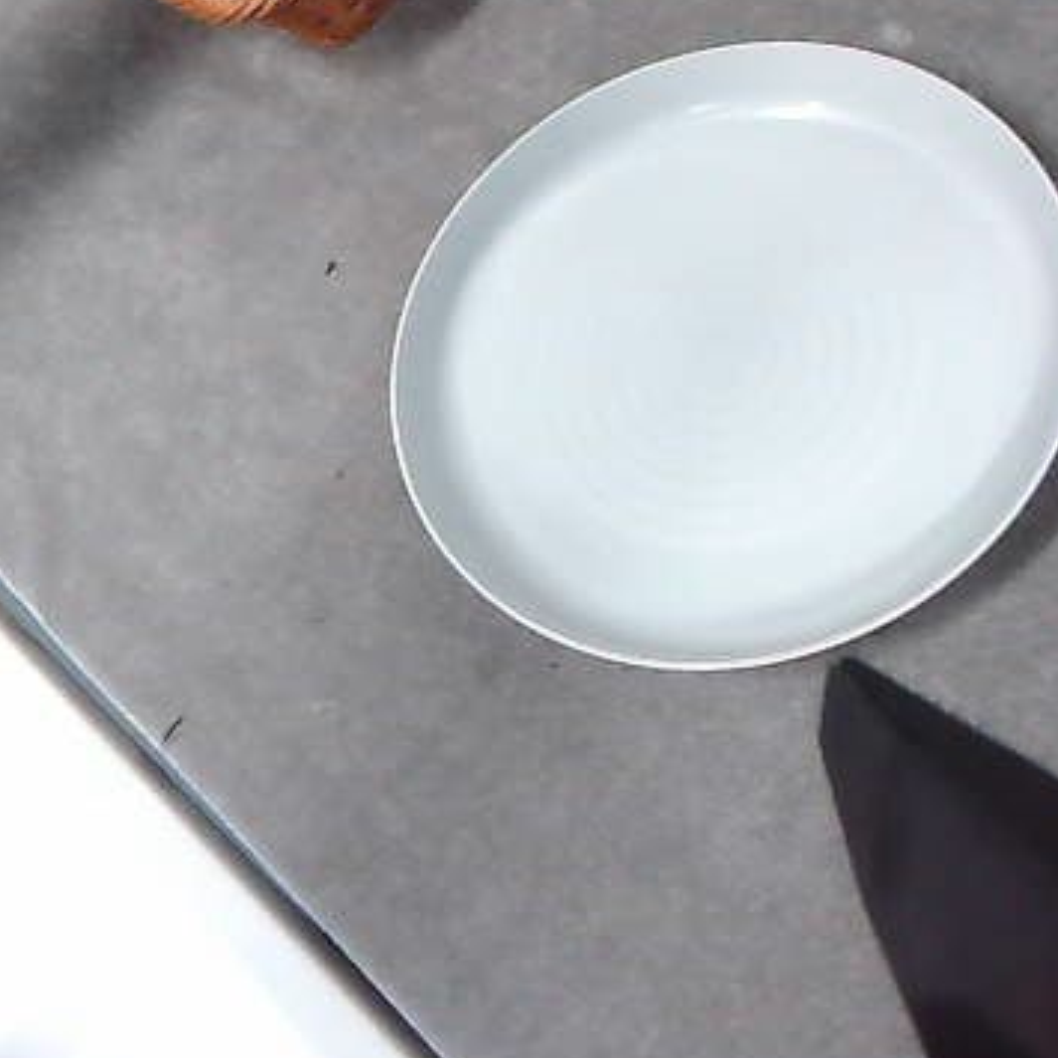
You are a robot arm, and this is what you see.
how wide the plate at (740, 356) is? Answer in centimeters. 18.4 cm, roughly.
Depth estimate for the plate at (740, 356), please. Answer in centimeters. 36.9 cm, roughly.
